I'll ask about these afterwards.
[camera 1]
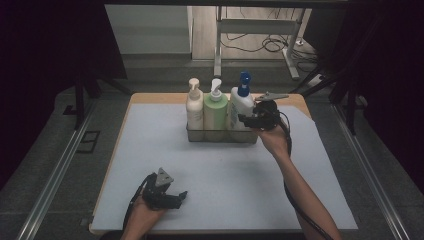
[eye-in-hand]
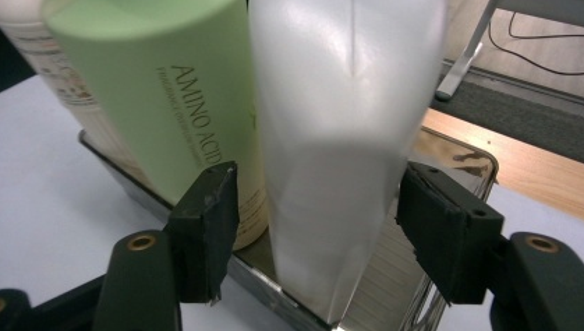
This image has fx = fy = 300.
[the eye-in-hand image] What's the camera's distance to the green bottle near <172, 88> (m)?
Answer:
0.116 meters
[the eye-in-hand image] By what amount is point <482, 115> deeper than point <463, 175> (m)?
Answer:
0.996 meters
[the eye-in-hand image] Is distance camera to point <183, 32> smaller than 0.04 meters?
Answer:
no
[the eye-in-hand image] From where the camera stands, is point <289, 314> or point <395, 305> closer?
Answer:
point <289, 314>
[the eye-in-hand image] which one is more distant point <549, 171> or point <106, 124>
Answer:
point <549, 171>
